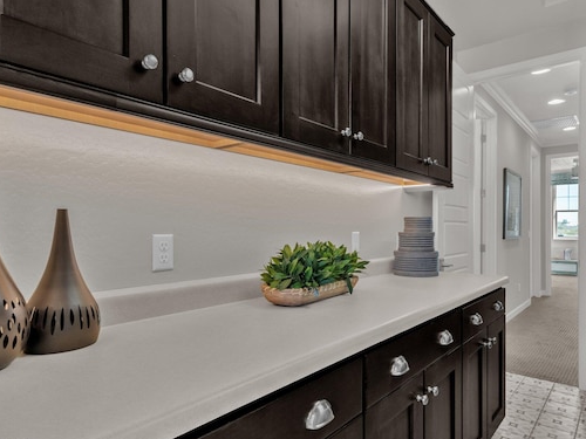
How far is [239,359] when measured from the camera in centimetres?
78

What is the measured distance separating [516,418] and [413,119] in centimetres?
194

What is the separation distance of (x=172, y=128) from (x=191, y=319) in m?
0.53

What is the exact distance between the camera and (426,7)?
1.89m

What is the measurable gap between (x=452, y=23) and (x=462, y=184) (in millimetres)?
1216

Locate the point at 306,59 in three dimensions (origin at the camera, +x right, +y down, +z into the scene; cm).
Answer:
(5, -51, 124)

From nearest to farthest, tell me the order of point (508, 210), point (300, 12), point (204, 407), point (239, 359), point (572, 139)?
point (204, 407) → point (239, 359) → point (300, 12) → point (508, 210) → point (572, 139)

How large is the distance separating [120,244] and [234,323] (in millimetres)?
389

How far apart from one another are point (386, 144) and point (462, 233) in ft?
4.38

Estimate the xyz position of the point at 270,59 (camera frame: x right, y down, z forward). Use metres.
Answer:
(-0.06, -0.46, 1.13)

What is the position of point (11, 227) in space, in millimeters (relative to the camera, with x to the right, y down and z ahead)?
(-644, 19, 949)

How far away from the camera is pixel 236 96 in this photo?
103 centimetres

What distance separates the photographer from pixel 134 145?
116 cm

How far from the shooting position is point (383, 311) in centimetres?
119

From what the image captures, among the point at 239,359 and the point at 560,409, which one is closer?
the point at 239,359

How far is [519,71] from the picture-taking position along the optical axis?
2942 mm

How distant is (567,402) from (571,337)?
67.2 inches

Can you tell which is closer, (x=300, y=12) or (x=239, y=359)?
(x=239, y=359)

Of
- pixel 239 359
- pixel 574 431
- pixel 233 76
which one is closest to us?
pixel 239 359

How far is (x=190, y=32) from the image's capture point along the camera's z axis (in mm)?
934

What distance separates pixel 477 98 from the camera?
3.62 m

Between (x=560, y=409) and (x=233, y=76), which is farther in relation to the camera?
(x=560, y=409)

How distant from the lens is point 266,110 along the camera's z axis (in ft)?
3.65
